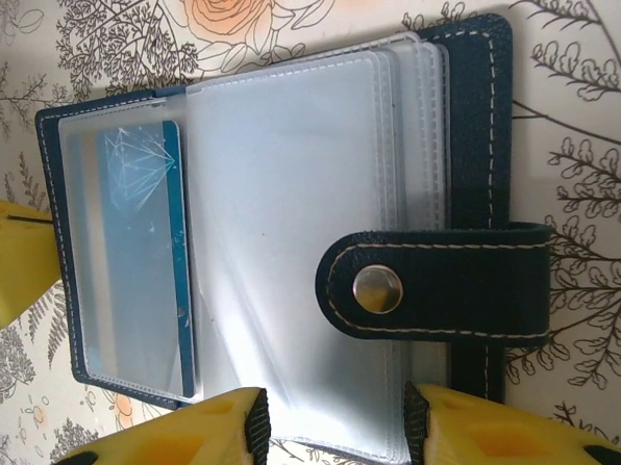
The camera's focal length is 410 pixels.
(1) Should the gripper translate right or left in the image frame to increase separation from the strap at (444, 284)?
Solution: Left
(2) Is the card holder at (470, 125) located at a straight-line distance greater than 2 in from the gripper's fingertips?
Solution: Yes
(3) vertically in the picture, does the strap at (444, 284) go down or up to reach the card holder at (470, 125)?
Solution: Up
